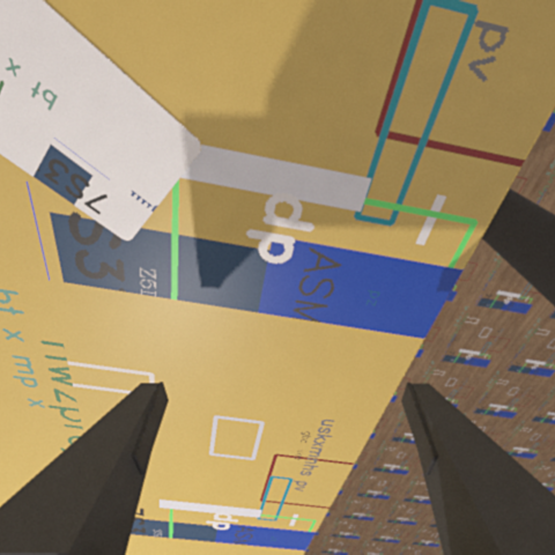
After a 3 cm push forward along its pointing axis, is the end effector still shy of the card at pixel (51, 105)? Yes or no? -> yes
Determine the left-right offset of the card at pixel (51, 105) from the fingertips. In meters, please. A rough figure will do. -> 0.08 m left
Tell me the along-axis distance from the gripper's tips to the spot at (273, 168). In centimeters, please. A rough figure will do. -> 4 cm
